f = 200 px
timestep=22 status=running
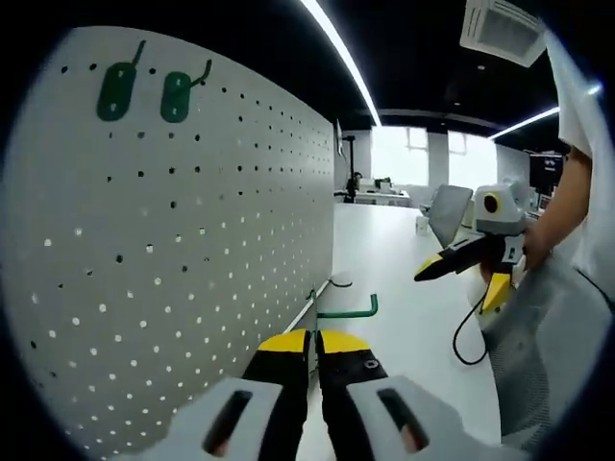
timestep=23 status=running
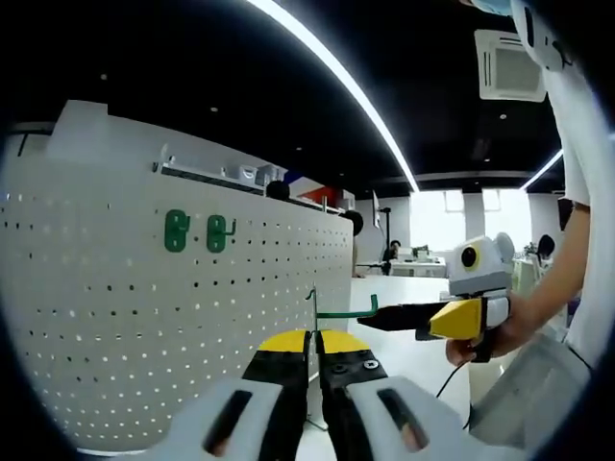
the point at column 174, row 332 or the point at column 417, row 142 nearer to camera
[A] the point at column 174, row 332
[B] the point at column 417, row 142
[A] the point at column 174, row 332
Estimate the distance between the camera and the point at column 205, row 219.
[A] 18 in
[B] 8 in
[B] 8 in
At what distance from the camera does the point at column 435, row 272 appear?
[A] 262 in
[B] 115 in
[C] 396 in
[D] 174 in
[B] 115 in
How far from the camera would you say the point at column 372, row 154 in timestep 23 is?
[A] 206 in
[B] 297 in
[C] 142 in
[C] 142 in
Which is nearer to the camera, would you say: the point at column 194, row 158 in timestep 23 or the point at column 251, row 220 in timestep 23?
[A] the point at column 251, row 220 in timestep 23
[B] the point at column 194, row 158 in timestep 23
[A] the point at column 251, row 220 in timestep 23
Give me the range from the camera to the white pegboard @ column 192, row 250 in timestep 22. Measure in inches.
6 in.
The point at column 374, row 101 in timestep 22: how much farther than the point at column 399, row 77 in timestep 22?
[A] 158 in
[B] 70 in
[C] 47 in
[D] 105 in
[C] 47 in
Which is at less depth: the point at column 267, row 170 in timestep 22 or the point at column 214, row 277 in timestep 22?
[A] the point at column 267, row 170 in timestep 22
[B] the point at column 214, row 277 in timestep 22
[B] the point at column 214, row 277 in timestep 22
